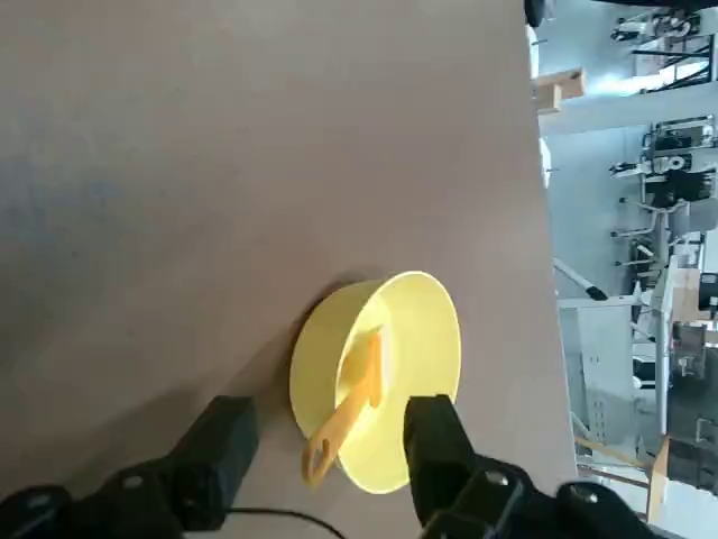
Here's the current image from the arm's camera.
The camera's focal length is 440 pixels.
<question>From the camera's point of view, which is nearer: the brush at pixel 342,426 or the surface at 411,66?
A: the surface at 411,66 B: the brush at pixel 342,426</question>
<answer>B</answer>
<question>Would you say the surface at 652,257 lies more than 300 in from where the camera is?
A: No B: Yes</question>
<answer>A</answer>
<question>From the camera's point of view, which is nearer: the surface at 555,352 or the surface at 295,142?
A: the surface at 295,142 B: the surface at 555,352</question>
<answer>A</answer>
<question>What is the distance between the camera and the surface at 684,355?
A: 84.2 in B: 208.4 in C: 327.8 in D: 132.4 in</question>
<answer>A</answer>
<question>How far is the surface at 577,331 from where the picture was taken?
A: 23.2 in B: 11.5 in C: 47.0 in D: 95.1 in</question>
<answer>D</answer>
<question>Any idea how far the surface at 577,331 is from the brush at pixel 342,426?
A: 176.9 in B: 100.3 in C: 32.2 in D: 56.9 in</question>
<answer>B</answer>
